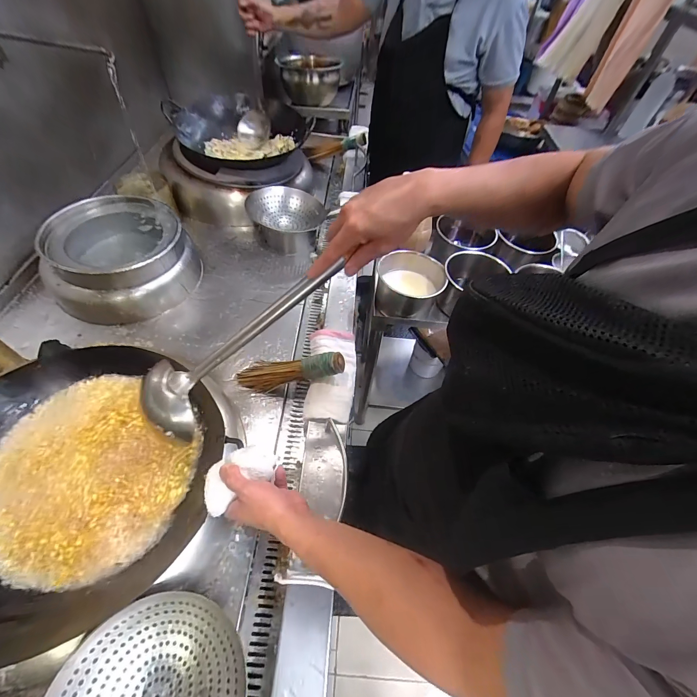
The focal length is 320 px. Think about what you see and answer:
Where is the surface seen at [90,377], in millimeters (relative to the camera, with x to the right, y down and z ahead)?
(-504, 57, 621)

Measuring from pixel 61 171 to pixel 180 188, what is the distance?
41.0 centimetres

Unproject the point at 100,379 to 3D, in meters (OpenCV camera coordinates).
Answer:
(-0.485, 0.061, 0.623)

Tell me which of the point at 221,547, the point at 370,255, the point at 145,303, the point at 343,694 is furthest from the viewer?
the point at 343,694

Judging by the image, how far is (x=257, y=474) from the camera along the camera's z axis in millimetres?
456

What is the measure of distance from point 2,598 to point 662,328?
0.772 m

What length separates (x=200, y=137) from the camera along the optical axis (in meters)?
1.193

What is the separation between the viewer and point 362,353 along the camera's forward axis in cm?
179.0

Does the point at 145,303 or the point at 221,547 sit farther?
the point at 145,303

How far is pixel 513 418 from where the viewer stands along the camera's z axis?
0.210 m

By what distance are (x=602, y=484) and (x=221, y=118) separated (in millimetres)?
1745

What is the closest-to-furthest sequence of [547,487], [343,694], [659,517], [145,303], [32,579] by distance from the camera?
[659,517] < [547,487] < [32,579] < [145,303] < [343,694]

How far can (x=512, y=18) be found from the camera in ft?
2.833

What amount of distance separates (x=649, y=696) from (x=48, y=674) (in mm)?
684

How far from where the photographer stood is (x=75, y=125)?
3.375 feet

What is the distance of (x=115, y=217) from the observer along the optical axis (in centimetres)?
89.5

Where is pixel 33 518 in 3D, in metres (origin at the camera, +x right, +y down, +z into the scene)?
(-0.490, 0.264, 0.497)

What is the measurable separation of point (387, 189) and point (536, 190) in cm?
17.8

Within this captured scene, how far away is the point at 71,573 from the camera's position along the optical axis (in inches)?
17.97

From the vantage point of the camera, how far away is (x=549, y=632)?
0.729 ft

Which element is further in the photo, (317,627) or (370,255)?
(317,627)

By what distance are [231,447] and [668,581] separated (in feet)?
1.674

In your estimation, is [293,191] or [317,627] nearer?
[317,627]
